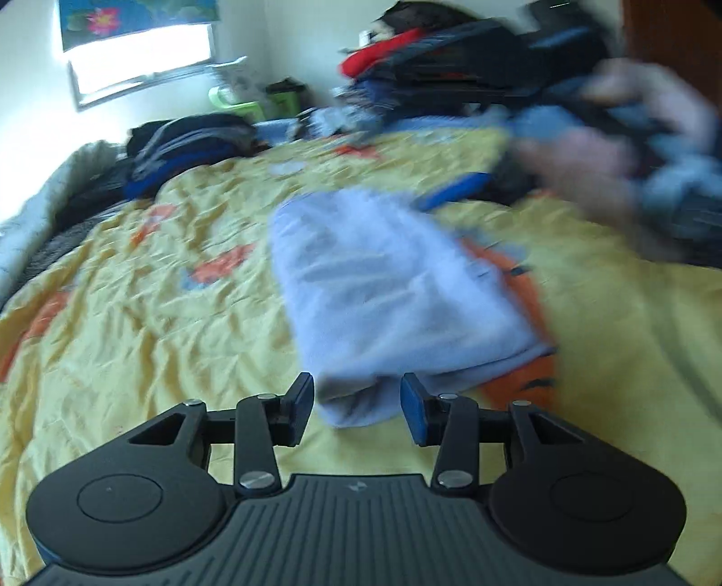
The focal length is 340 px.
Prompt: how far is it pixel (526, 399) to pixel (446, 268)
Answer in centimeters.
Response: Approx. 11.1 cm.

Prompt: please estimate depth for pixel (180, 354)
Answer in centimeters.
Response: Approx. 22.6 cm.

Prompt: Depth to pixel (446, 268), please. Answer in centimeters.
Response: Approx. 24.1 cm.

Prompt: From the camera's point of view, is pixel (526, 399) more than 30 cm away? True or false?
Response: False.

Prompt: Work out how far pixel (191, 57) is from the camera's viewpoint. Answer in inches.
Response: Approx. 65.0 in.

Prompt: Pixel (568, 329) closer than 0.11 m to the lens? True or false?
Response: False.

